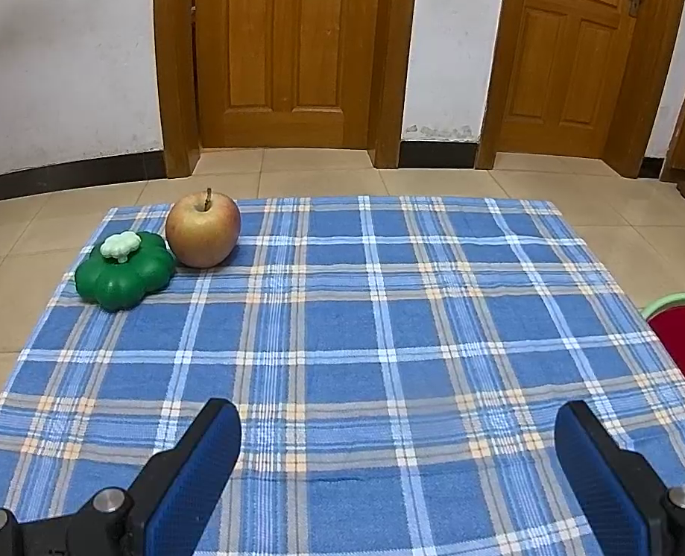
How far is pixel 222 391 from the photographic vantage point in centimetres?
29.8

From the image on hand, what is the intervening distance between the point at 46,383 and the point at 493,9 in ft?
6.106

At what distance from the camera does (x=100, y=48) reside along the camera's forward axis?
1.453m

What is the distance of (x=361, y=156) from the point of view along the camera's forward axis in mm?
2011

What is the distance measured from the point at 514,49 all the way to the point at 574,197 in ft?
2.299

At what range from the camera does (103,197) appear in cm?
172.3

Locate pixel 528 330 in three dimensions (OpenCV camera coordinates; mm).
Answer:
(150, 43, 349)

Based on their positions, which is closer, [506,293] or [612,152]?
[506,293]

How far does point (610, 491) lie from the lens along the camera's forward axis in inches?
2.82

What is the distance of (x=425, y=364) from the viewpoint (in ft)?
1.053

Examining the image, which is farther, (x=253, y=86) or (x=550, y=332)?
(x=253, y=86)

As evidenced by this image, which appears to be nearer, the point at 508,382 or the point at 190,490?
the point at 190,490

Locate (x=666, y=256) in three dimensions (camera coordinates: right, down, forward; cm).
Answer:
(125.4, -8.7, 146.0)

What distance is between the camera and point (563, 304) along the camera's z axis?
14.77 inches

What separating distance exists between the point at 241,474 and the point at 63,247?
1544 millimetres

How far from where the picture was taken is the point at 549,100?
199.5 centimetres

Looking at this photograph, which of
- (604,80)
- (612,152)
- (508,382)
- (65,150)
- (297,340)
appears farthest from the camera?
(612,152)

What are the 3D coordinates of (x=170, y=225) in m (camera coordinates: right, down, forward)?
(-0.152, -0.046, 0.382)

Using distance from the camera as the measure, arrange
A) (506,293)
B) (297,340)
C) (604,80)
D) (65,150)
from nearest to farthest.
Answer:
(297,340)
(506,293)
(65,150)
(604,80)

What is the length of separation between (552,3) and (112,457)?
2270 mm

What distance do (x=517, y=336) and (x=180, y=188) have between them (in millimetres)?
1681

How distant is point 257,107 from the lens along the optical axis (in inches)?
77.03

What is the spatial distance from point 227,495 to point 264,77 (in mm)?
1938
